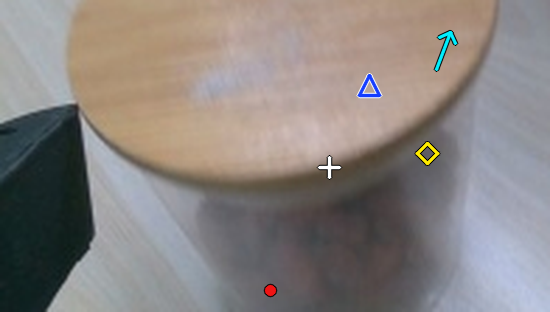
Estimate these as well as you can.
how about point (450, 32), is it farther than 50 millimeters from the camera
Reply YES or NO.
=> YES.
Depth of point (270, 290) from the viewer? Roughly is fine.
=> The distance between the camera and point (270, 290) comes out to 111 millimeters.
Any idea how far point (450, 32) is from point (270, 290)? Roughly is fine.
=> distance from point (450, 32) to point (270, 290) is roughly 57 millimeters
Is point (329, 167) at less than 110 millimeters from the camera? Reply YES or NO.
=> YES.
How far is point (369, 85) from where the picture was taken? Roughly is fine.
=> The depth of point (369, 85) is 76 millimeters.
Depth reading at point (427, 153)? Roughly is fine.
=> Point (427, 153) is at a depth of 79 millimeters.
